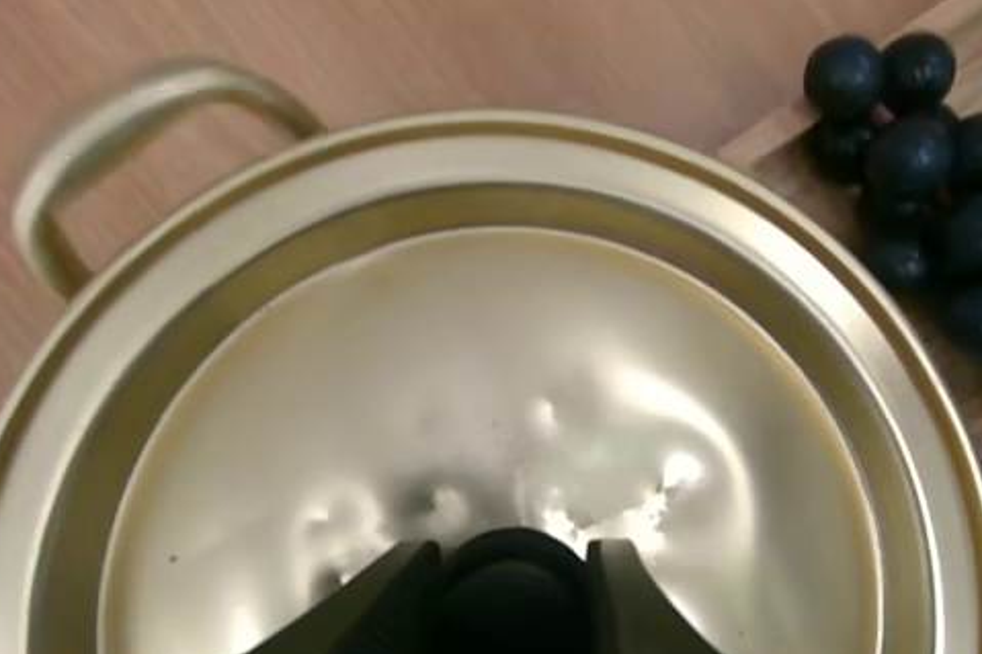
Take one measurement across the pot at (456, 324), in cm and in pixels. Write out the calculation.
Actual size ≈ 17.2 cm
Edge pixels: (4, 413), (972, 458)
Size in pixels = sqrt((972 - 4)^2 + (458 - 413)^2) = 969 px
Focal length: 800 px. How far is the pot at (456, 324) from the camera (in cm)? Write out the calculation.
Depth = focal length * actual size / size in pixels = 800 * 17.2 / 969 = 14.2 cm
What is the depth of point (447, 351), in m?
0.15
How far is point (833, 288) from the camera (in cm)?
15.3
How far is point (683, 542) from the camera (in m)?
0.15
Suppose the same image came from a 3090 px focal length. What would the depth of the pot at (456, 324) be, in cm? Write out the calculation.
Depth = focal length * actual size / size in pixels = 3090 * 17.2 / 969 = 54.8 cm
